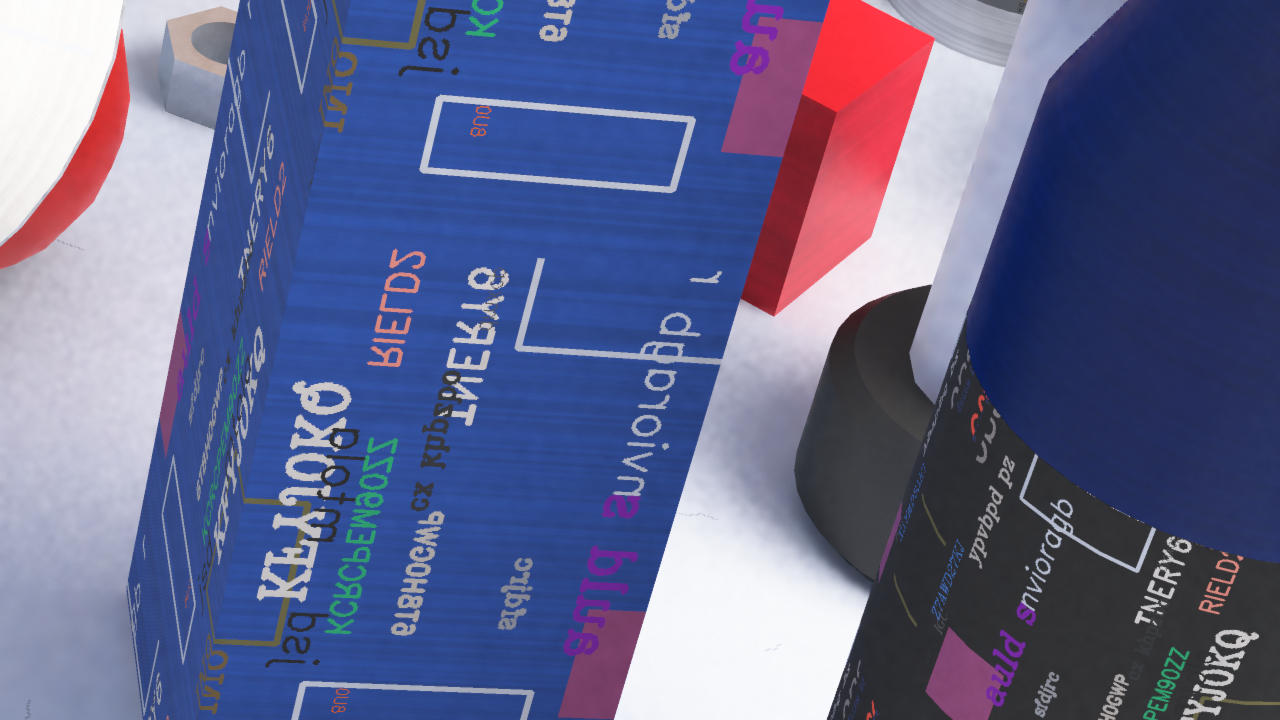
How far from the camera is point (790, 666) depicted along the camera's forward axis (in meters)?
0.70

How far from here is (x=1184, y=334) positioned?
0.48 meters

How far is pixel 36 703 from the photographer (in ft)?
2.11

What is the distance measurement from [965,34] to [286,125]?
0.36 m

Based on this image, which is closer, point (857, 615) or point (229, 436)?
point (229, 436)

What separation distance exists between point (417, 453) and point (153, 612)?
9.2cm

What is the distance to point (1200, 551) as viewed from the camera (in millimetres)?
499

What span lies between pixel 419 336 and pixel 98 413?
17.1 centimetres

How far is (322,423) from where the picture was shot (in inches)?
22.15

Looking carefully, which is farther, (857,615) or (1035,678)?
(857,615)

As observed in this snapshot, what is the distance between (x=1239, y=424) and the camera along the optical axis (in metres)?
0.49

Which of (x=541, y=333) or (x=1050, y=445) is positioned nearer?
(x=1050, y=445)

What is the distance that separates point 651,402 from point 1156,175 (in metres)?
0.11

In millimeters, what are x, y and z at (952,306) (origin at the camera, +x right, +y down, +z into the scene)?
(59, -10, 705)

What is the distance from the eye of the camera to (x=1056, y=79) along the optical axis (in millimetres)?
511

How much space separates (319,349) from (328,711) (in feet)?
0.24

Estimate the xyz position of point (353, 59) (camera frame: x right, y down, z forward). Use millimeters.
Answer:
(-40, -42, 523)

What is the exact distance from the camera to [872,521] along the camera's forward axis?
71.2cm

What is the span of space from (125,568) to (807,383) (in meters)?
0.16

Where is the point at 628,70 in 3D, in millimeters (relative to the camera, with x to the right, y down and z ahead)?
(-2, -41, 533)

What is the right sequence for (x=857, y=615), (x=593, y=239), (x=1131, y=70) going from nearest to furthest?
(x=1131, y=70), (x=593, y=239), (x=857, y=615)

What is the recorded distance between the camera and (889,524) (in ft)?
2.33

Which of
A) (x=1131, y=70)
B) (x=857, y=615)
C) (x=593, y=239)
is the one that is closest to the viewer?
(x=1131, y=70)
